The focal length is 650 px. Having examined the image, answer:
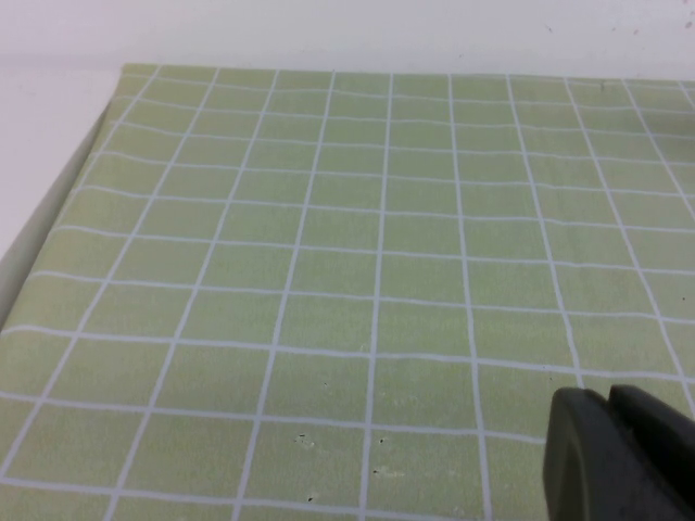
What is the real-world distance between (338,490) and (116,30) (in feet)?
1.532

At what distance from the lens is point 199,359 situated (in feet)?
1.057

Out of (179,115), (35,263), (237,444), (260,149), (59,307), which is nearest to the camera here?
(237,444)

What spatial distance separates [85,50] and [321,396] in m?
0.436

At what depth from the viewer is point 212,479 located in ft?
0.893

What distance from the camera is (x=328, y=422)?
293 mm

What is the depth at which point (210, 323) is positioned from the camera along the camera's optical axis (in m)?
0.340

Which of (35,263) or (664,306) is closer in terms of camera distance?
(664,306)

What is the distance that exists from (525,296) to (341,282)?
10.0 centimetres

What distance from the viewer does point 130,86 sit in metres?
0.552

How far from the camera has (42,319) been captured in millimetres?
343

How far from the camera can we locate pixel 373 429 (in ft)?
0.954

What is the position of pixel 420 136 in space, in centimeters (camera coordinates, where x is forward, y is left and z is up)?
(49.1, -5.8, 10.0)

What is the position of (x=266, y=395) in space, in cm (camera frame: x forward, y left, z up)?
(30.5, 3.6, -5.9)

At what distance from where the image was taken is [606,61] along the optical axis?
1.875ft

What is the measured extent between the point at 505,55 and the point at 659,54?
0.428 ft

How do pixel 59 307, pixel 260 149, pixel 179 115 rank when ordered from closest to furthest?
pixel 59 307
pixel 260 149
pixel 179 115

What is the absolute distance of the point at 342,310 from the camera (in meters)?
0.348

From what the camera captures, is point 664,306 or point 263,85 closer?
point 664,306

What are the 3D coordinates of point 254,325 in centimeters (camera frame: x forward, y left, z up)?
(34.0, 4.6, -2.9)

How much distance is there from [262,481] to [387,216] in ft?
0.643

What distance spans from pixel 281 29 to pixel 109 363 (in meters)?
0.356

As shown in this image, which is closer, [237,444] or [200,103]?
[237,444]
